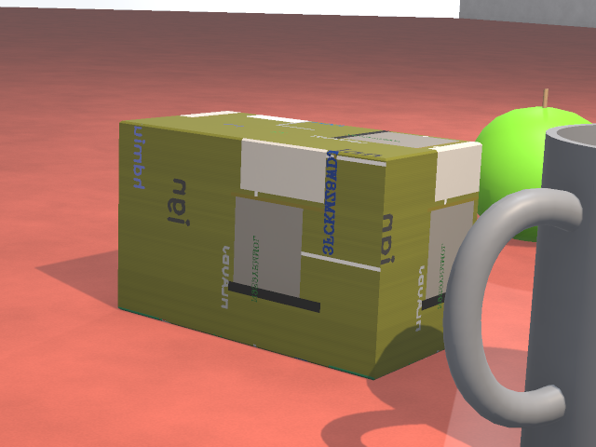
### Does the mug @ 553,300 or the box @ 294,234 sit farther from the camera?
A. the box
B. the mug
A

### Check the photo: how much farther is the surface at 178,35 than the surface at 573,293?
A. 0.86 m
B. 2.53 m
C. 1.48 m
B

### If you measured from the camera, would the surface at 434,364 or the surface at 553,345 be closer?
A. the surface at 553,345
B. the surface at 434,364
A

